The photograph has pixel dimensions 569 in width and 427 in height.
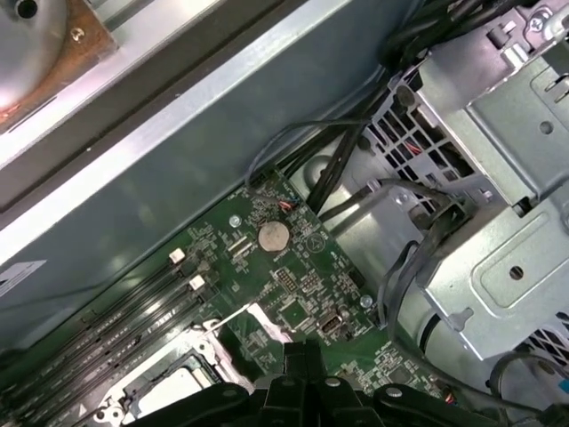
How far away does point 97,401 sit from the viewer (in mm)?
228

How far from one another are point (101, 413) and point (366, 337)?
0.180m

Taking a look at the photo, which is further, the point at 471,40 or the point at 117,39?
the point at 117,39

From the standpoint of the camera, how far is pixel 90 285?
0.670 ft

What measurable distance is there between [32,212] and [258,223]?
0.509ft

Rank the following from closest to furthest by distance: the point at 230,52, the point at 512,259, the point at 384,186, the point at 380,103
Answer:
the point at 230,52
the point at 512,259
the point at 380,103
the point at 384,186

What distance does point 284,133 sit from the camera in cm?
19.7

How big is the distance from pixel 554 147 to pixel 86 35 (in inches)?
11.86

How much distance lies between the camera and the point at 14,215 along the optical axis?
0.278ft

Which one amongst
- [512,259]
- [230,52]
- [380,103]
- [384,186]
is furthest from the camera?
[384,186]

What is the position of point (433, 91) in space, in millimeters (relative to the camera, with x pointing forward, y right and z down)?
(158, 68, -57)

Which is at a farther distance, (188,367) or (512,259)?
(188,367)

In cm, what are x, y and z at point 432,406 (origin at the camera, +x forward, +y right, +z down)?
(10.0, 4.3, 5.4)

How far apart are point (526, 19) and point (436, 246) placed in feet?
0.335

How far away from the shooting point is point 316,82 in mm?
162

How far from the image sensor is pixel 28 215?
0.085 metres

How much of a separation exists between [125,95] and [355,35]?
3.95 inches

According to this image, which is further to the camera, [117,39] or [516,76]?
[117,39]

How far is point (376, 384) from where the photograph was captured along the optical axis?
0.229 m

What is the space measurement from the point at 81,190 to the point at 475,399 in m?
0.270

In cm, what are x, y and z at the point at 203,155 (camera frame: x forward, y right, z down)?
(14.4, -3.3, -2.5)

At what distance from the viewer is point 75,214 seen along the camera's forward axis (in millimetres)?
88

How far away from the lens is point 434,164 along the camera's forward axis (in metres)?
0.190
